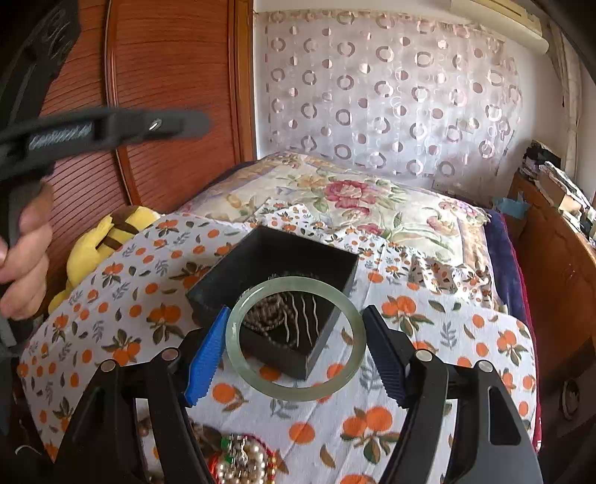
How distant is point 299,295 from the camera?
0.244 metres

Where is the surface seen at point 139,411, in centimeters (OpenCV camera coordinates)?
(-15.4, 15.7, 14.1)

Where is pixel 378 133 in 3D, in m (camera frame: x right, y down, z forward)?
(0.681, -0.985, 1.659)

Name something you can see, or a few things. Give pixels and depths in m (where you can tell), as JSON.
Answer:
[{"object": "coiled brown beaded strand", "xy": [266, 309]}, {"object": "orange-printed white cloth", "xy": [112, 298], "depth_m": 0.247}]

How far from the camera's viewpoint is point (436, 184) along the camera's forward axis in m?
1.671

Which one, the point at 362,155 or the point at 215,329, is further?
the point at 362,155

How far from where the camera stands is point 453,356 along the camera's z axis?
0.188m

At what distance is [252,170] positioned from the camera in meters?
1.158

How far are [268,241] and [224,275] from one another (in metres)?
0.070

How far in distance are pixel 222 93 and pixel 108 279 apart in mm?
1111

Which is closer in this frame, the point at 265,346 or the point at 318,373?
the point at 265,346

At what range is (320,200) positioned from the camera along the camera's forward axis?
3.272ft

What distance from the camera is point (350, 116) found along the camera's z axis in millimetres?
1669

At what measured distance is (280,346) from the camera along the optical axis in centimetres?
15.4

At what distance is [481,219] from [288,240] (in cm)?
117.1

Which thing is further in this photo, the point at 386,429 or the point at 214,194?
the point at 214,194

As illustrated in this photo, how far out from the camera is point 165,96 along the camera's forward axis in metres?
0.676

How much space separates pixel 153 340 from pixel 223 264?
0.124 m
